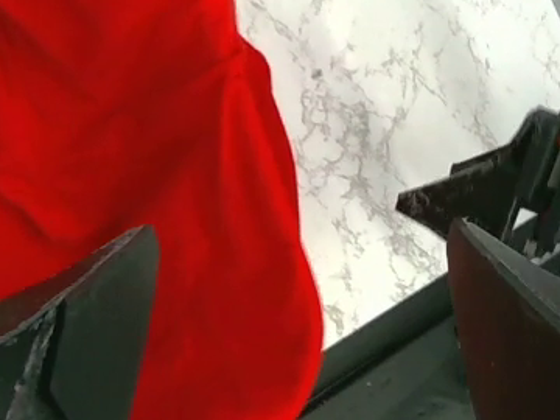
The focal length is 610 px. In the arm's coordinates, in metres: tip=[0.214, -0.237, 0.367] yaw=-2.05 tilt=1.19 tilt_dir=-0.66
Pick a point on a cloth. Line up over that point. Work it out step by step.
Cloth: pixel (131, 114)
Spot straight below the gripper: (111, 305)
Gap right in the image ≈ -0.008 m, after correcting for the viewing angle (in raw pixels, the point is right of the landing spot)
Gap up in the image ≈ 0.122 m
Image right, in the arm's axes = (cos(yaw), sin(yaw)) = (cos(-2.05), sin(-2.05)) = (-0.461, -0.887)
Image up, in the arm's axes = (-sin(yaw), cos(yaw)) = (0.887, -0.461)
Move = gap right × image right + gap up × image up = -0.008 × (-0.461, -0.887) + 0.122 × (0.887, -0.461) = (0.112, -0.049) m
Target = tip + move = (0.214, -0.237) + (0.112, -0.049) = (0.326, -0.286) m
Distance to move = √(0.112² + (-0.049)²) = 0.122 m
Already lined up (within 0.02 m)? 0.122 ≥ 0.02, so no
